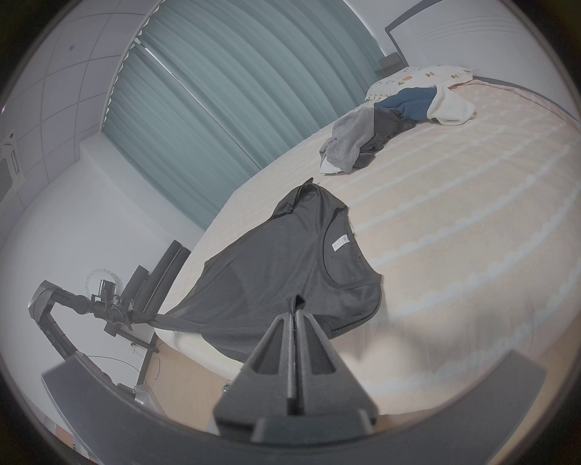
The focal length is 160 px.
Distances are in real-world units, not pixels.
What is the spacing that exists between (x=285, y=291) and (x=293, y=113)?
160.2 cm

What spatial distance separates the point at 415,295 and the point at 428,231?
0.094 meters

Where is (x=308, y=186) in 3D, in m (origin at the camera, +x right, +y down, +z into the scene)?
(0.051, -0.131, 0.432)

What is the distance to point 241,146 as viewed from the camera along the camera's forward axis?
1.571 metres

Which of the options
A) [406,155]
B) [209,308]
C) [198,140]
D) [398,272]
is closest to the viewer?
[398,272]

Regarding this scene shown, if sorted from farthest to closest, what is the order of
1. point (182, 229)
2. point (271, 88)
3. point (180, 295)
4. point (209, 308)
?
point (182, 229)
point (271, 88)
point (180, 295)
point (209, 308)

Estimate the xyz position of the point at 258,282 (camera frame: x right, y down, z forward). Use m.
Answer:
(-0.069, 0.110, 0.334)

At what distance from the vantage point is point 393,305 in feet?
0.498

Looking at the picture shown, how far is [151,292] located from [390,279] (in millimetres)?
2462

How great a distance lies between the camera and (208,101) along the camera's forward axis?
1.225 meters

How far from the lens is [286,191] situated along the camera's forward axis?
605 millimetres

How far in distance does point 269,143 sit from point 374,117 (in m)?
1.396

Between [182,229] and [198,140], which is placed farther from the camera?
[182,229]

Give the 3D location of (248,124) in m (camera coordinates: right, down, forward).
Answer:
(-0.433, -1.119, 1.399)

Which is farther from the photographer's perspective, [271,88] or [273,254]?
[271,88]

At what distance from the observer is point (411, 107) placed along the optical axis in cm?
30.2

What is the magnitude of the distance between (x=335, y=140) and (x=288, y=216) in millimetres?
261

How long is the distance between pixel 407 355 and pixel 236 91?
1948mm

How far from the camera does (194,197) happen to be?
6.925 ft

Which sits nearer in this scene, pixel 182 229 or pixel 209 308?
pixel 209 308

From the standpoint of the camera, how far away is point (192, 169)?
1.801 m

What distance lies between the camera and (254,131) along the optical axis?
1.439 meters

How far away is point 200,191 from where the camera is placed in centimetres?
202.7
